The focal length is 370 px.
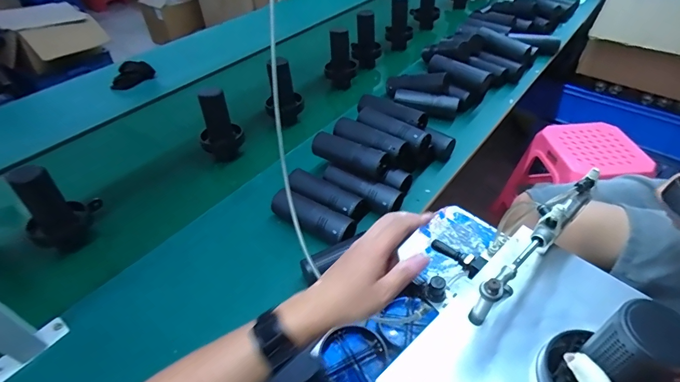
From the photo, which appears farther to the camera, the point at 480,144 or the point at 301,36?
the point at 301,36

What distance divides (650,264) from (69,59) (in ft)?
8.495

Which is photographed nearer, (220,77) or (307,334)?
(307,334)

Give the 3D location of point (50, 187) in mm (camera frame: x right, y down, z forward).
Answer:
(-506, -6, 647)

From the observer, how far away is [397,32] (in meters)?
1.301

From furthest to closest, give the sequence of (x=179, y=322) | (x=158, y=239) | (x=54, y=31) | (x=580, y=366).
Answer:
(x=54, y=31), (x=158, y=239), (x=179, y=322), (x=580, y=366)

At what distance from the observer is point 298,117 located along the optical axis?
3.209 ft

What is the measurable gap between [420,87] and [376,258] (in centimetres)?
72.1

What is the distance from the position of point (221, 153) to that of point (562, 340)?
721 millimetres

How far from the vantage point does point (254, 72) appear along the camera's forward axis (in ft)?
3.756

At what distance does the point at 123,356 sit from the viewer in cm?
66.1

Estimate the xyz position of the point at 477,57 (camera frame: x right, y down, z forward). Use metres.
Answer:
(0.427, -0.412, 1.147)

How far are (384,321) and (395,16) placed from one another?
1.052m

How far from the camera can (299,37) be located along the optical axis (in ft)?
4.666

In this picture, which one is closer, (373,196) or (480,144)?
(373,196)

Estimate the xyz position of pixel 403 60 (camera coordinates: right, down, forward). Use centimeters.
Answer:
(25.2, -52.0, 148.2)

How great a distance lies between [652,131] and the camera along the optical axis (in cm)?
150.9

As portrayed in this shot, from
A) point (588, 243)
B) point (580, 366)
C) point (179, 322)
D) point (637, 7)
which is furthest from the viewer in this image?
point (637, 7)

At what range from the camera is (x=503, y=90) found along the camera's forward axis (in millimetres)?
1090

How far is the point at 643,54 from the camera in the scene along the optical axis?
1.391m

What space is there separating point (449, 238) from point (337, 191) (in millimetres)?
232

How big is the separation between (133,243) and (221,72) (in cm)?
63.7

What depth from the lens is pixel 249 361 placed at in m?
0.374
